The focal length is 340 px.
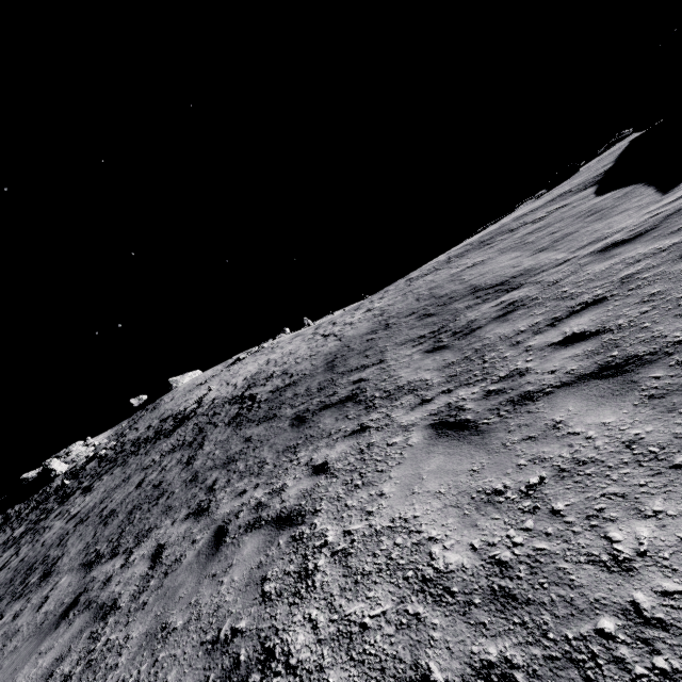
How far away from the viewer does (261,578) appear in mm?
3588

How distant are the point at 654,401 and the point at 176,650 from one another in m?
4.89

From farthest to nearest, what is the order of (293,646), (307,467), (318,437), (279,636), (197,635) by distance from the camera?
1. (318,437)
2. (307,467)
3. (197,635)
4. (279,636)
5. (293,646)

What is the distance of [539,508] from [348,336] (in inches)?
571

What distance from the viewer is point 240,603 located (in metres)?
3.42

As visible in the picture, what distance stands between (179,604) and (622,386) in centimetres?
547

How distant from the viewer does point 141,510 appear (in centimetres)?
1040

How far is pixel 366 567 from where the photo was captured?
282 centimetres

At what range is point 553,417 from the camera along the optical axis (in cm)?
317

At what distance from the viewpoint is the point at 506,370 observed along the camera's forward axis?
15.8ft

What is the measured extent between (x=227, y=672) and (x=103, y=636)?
3.70m

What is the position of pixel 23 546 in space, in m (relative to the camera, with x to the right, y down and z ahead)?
(-15.15, 9.80, 16.30)

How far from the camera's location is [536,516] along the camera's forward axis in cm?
231

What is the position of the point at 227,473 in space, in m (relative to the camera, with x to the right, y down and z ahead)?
(-2.96, 3.47, 8.91)

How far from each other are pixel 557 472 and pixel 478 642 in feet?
4.28

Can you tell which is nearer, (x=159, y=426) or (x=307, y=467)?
(x=307, y=467)

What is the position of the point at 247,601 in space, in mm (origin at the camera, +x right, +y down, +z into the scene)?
(-922, 2577, 3373)

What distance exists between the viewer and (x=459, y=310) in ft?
33.7

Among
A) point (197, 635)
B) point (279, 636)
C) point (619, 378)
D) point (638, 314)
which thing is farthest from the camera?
point (638, 314)

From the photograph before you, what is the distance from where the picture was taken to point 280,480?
245 inches

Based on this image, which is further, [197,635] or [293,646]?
[197,635]

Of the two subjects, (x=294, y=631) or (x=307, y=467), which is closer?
(x=294, y=631)

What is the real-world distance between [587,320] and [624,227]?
5.06 metres
